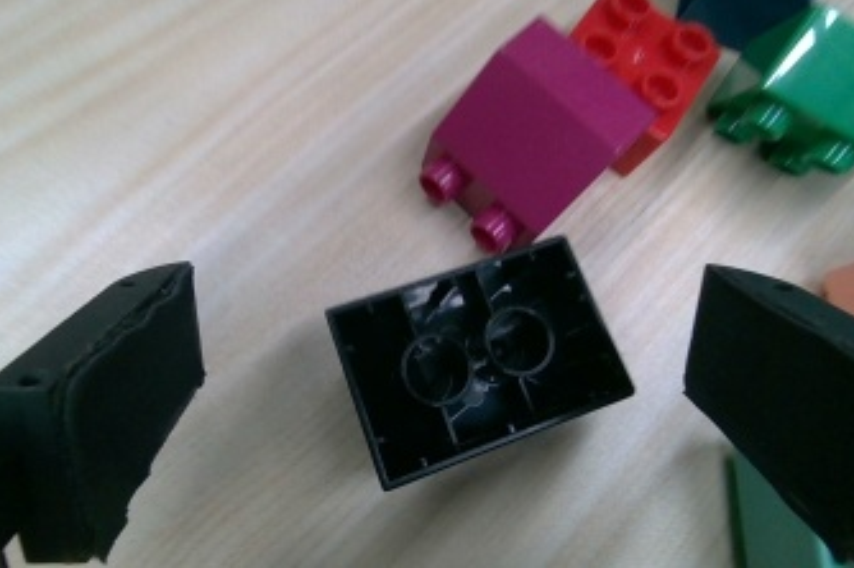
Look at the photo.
A crop window is centered on the red brick at (x=650, y=60). To re-center it on the green brick at (x=839, y=88), which way should it slide, left or right?
(A) right (B) left
(A) right
If a visual-servo error is the green brick at (x=839, y=88)'s pixel position minus the red brick at (x=650, y=60)'s, does the x part of that error point left or right?
(A) right (B) left
(A) right
